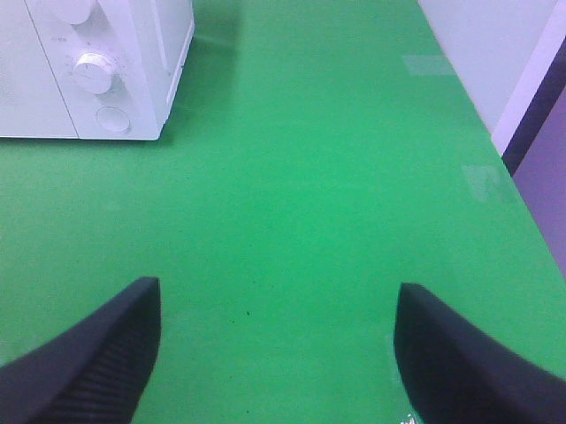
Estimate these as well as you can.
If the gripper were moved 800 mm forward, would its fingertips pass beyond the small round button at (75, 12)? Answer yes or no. Yes
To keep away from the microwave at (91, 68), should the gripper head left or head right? Right
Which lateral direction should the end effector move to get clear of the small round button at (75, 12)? Right
